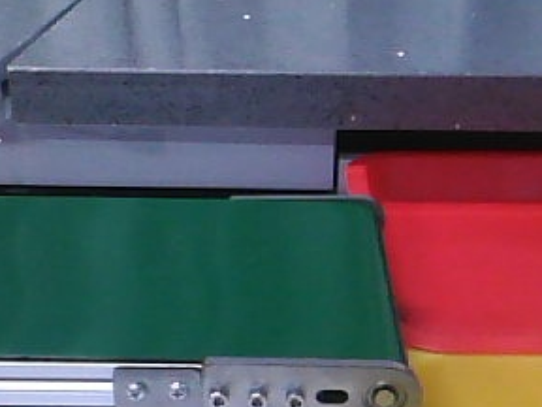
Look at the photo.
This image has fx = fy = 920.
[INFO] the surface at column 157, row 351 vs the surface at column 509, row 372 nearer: The surface at column 157, row 351
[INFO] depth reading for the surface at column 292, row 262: 16.3 inches
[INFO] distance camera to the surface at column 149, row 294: 15.2 inches
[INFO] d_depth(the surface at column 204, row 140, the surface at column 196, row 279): 9.1 inches
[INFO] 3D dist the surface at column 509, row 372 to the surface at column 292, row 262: 4.2 inches
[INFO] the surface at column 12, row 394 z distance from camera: 13.5 inches
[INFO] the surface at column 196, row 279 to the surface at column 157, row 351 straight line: 2.3 inches
